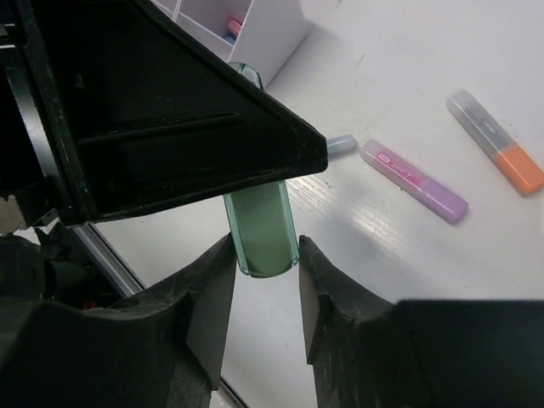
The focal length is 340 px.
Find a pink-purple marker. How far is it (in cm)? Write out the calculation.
Position in the image: (414, 181)
Endpoints: (364, 144), (463, 217)
Size in pixels = sqrt((463 - 364)^2 + (217 - 144)^2) = 123 px
Real size ≈ 11.9 cm
Depth = focal length * real size / size in pixels = 340 * 11.9 / 123 = 32.9 cm
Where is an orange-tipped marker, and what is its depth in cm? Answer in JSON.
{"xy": [497, 153], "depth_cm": 30.8}
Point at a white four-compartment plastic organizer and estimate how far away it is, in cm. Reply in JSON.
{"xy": [276, 34], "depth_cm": 37.0}
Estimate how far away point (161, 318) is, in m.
0.062
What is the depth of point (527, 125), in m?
0.317
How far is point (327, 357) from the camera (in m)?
0.065
